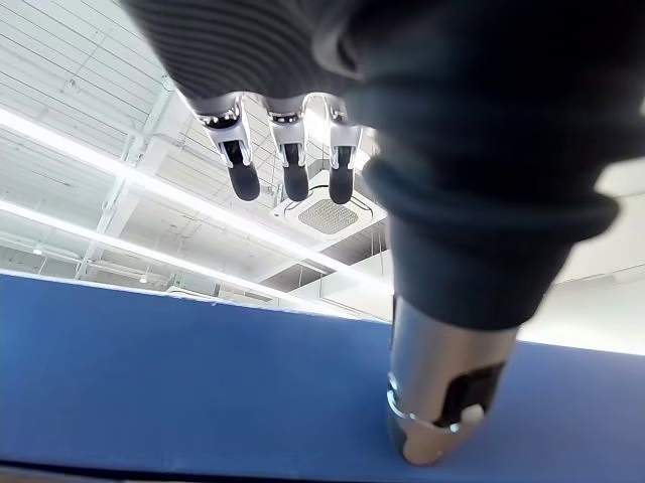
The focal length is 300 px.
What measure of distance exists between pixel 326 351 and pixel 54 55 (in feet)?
7.839

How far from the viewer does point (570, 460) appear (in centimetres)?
8.9

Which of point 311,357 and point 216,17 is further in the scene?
point 311,357

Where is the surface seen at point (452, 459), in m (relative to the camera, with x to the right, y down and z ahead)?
(0.032, 0.056, 0.082)

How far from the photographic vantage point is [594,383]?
0.364ft

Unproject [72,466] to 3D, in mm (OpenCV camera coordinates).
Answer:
(-57, 47, 66)

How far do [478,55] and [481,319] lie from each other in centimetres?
4.6

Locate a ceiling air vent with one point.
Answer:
[329,213]

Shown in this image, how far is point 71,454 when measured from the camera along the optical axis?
6.7 cm

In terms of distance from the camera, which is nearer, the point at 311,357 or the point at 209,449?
the point at 209,449

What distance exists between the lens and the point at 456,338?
6.4 cm

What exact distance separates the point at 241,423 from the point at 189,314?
0.037m

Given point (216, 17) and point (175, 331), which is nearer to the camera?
point (216, 17)

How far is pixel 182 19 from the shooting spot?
64mm

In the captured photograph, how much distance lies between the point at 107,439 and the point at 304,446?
0.152 feet

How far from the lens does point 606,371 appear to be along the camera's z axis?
0.382 feet

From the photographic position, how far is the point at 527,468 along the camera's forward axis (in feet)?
0.279

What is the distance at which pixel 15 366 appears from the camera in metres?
0.076
